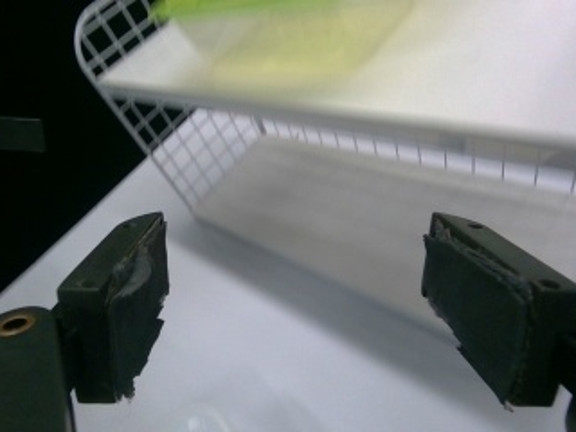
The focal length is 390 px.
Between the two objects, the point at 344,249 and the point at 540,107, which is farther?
the point at 344,249

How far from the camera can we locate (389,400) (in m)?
0.29

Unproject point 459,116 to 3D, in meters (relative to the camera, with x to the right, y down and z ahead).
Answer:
(0.068, -0.040, 0.159)

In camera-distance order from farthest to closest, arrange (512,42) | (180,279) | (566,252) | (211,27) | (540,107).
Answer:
(180,279) → (566,252) → (211,27) → (512,42) → (540,107)

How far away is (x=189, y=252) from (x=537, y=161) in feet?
1.26

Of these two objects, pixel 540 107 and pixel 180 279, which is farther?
pixel 180 279

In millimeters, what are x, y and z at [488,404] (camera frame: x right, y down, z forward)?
(133, 126, 269)

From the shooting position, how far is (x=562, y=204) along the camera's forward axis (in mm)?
328

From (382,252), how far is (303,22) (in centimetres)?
21.7

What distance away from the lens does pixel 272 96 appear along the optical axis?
0.22 meters

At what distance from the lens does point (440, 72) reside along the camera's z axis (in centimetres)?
18.2

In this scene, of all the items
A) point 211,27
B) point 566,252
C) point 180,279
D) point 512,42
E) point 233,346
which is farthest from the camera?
point 180,279

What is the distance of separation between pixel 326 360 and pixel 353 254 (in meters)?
0.10

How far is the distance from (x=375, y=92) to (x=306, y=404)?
238mm

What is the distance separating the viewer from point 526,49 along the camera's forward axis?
0.569 ft

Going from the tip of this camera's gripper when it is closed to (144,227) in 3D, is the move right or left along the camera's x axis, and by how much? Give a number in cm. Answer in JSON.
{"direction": "left", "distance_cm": 3.6}

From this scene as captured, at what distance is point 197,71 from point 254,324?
22.9cm

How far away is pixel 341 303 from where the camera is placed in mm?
353

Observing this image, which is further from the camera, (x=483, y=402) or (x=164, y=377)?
(x=164, y=377)

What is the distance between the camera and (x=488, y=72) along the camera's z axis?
0.17 meters

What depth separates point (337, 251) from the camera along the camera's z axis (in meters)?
0.38

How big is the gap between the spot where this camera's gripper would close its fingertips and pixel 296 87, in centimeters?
13.1

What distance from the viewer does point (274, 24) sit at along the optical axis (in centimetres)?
21.2

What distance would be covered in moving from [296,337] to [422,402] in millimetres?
111

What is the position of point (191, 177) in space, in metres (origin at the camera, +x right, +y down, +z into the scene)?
(-0.140, -0.056, 0.560)

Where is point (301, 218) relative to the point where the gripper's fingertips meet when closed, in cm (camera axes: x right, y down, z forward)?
(1.2, -0.4, 30.4)

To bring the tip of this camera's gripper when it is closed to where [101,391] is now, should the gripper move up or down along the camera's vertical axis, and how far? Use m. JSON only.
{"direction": "down", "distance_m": 0.026}
